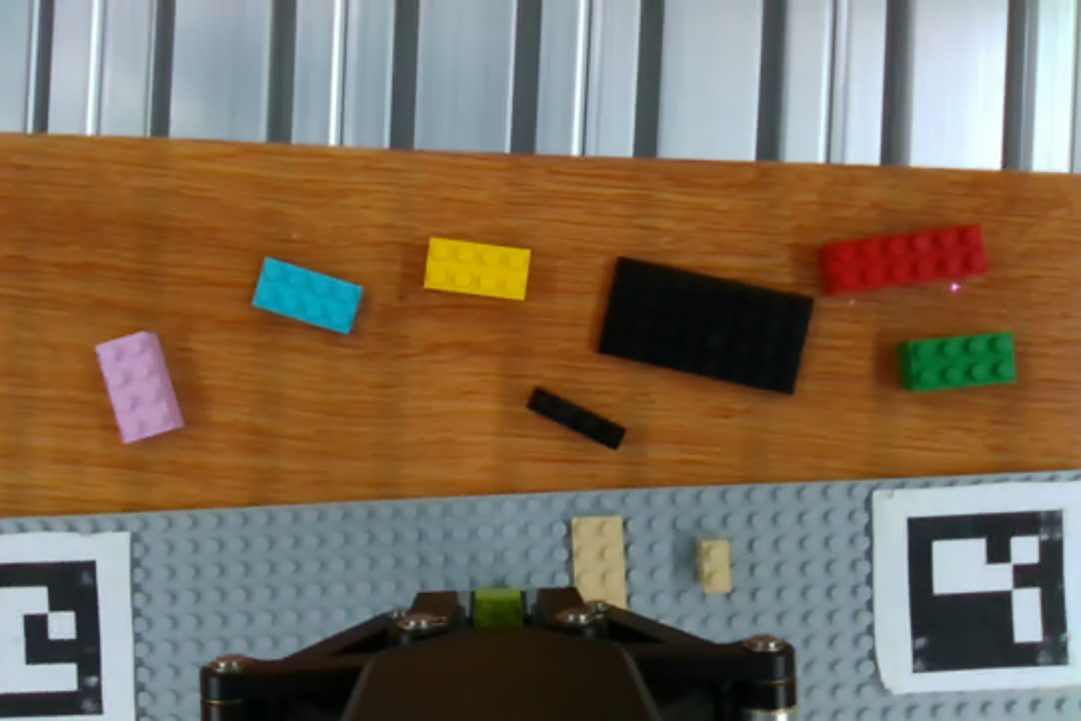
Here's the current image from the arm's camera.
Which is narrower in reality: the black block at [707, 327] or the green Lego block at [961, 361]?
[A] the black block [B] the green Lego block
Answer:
B
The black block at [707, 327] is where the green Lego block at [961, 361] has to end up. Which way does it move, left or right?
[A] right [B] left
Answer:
B
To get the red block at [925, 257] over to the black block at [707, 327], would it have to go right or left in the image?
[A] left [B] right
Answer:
A
